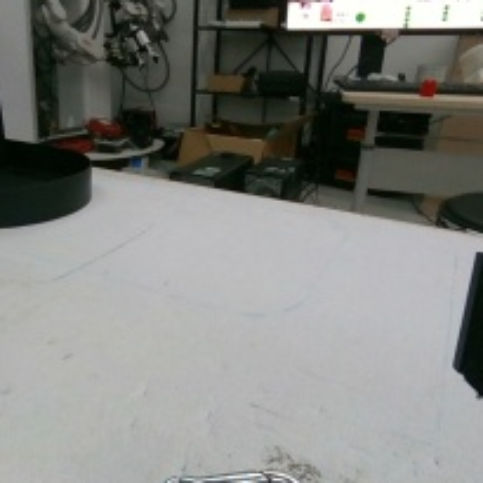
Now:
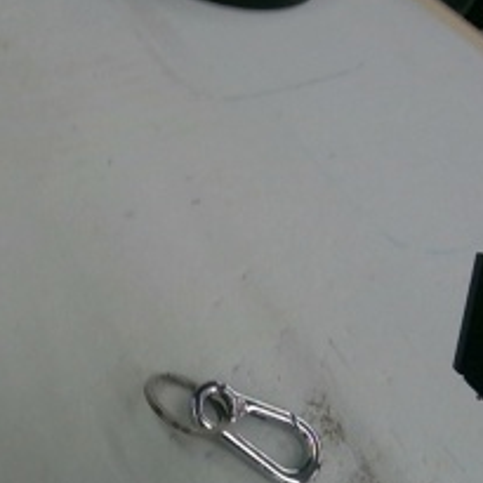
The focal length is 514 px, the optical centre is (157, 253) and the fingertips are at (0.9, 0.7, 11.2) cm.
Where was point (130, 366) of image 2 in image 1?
out of view
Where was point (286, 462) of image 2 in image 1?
out of view
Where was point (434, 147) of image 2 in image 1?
[240, 250]
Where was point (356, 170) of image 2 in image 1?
[192, 284]
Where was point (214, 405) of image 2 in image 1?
out of view
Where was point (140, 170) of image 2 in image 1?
[0, 354]
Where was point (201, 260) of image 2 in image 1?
[97, 396]
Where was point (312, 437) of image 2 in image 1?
[292, 481]
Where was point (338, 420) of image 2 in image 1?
[304, 462]
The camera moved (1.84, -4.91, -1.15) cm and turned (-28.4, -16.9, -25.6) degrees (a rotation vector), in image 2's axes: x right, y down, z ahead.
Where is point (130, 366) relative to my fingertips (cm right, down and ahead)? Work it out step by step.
Same point in image 1: out of view, so can't triangulate
Depth: about 18.6 cm
Right of the camera = (x - centre x) * depth / focal length = (130 - 157) * 18.6 / 514 = -1.0 cm
Down from the camera = (y - centre y) * depth / focal length = (366 - 253) * 18.6 / 514 = 4.1 cm
Offset = (right, down, depth) - fingertips = (-1.0, 4.1, 18.6) - (0.9, 0.7, 11.2) = (-1.9, 3.4, 7.4) cm
Is that point where the fingertips would close? no
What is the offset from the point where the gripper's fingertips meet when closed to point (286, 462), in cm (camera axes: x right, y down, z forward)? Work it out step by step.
Same point in image 1: out of view, so can't triangulate
Depth: about 17.5 cm
Right of the camera = (x - centre x) * depth / focal length = (286 - 157) * 17.5 / 514 = 4.4 cm
Down from the camera = (y - centre y) * depth / focal length = (462 - 253) * 17.5 / 514 = 7.1 cm
Offset = (right, down, depth) - fingertips = (4.4, 7.1, 17.5) - (0.9, 0.7, 11.2) = (3.5, 6.4, 6.3) cm
Is that point where the fingertips would close? no
